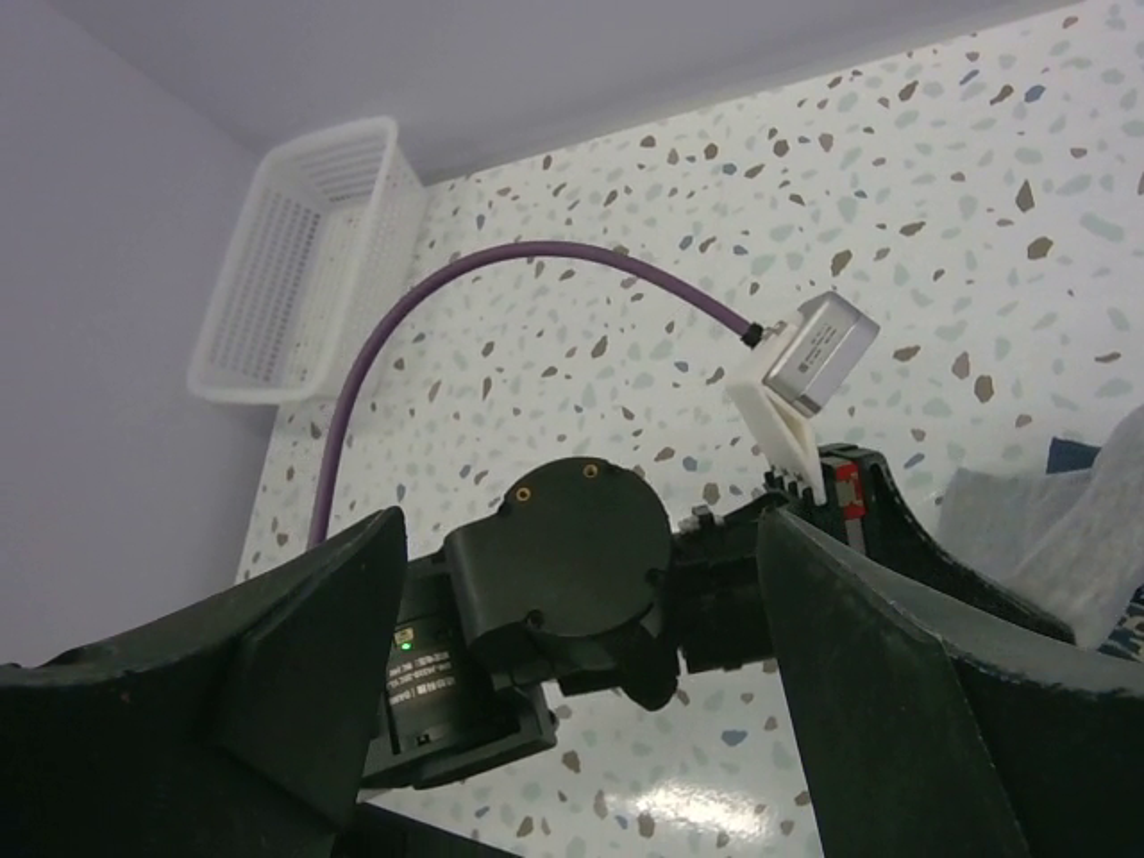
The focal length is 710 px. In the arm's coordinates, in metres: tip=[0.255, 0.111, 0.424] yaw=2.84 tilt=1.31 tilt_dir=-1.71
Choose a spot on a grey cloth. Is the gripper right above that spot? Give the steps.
Grey cloth: at (1059, 537)
Spot straight below the gripper: (892, 662)
Error right in the picture ≈ 0.099 m
Error up in the picture ≈ 0.030 m
Picture right, in the arm's axes = (cos(yaw), sin(yaw)) = (cos(2.84), sin(2.84)) = (-0.955, 0.297)
Picture up, in the arm's axes = (-sin(yaw), cos(yaw)) = (-0.297, -0.955)
Move = error right × picture right + error up × picture up = 0.099 × (-0.955, 0.297) + 0.030 × (-0.297, -0.955) = (-0.103, 0.001) m
New position = tip + move = (0.255, 0.111) + (-0.103, 0.001) = (0.152, 0.112) m
Distance to move = √((-0.103)² + 0.001²) = 0.103 m
Lined up (within 0.02 m)? 0.103 ≥ 0.02, so no
